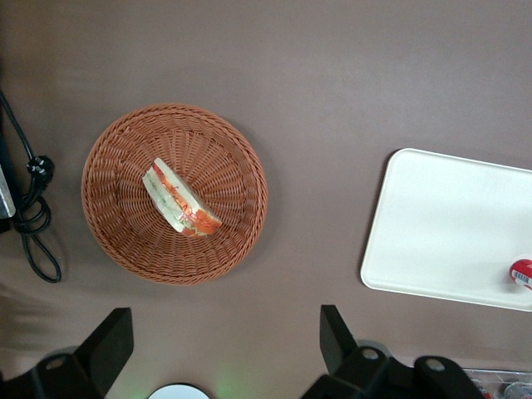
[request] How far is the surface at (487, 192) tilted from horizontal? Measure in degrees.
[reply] 0
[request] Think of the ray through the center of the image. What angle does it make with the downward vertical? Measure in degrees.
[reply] 13
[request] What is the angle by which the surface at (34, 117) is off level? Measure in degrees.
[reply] 0
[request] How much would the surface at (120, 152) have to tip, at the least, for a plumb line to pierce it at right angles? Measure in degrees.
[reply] 57
